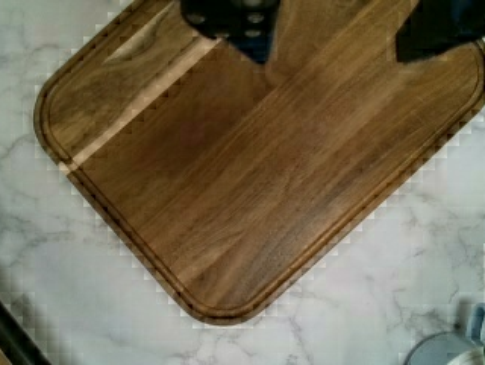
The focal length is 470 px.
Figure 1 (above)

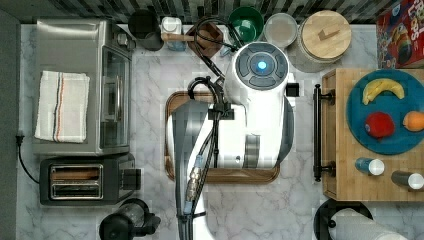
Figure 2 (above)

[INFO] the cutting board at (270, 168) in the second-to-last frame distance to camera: 45.3 centimetres.
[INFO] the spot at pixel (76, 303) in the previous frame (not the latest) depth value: 46.2 centimetres.
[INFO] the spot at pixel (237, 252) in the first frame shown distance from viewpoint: 44.6 centimetres.
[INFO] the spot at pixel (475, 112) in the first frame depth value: 46.3 centimetres.
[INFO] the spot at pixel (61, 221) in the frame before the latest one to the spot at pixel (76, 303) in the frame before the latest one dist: 8.2 centimetres.
